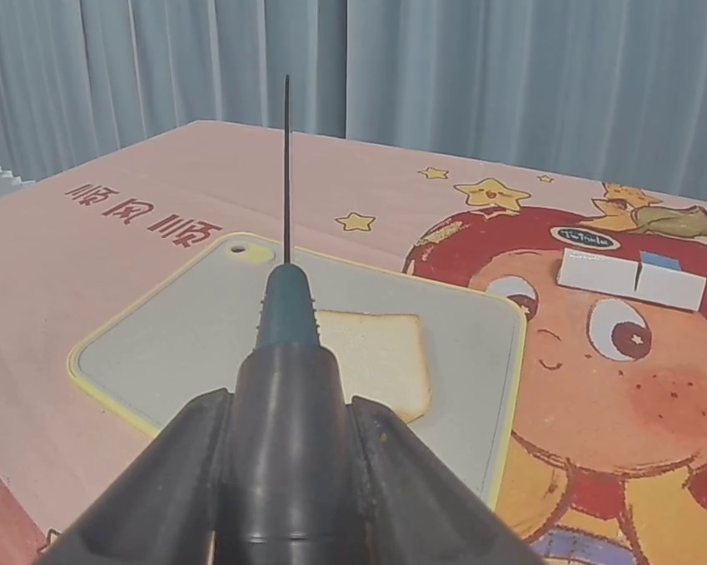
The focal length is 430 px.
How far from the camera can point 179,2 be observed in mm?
1115

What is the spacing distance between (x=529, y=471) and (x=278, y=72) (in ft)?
3.768

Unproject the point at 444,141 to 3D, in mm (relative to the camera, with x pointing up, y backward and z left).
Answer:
(343, -1040, -234)

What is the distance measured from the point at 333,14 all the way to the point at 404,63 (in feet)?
0.724

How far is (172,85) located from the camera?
130.6 centimetres

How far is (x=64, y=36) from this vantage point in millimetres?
1398

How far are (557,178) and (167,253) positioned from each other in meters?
0.453

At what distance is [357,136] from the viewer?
3.556 ft

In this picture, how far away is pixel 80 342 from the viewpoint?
256mm

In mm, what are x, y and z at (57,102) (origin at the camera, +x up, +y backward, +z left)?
(807, -1639, 1410)

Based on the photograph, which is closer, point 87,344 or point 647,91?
point 87,344

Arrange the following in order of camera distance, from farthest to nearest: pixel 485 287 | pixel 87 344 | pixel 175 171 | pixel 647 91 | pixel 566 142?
1. pixel 566 142
2. pixel 647 91
3. pixel 175 171
4. pixel 485 287
5. pixel 87 344

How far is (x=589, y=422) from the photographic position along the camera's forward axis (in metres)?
0.230

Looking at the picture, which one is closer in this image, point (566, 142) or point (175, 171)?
point (175, 171)

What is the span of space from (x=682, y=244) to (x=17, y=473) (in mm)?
542

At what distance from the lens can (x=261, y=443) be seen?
80 mm

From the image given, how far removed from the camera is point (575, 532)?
0.181 metres

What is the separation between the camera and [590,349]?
0.901 ft

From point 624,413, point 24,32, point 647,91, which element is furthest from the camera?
point 24,32

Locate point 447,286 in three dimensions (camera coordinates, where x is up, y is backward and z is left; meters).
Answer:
(-0.004, -0.325, -0.070)

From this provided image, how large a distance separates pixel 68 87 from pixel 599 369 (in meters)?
2.132

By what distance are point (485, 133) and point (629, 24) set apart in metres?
0.416

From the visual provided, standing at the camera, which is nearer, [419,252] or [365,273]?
[365,273]
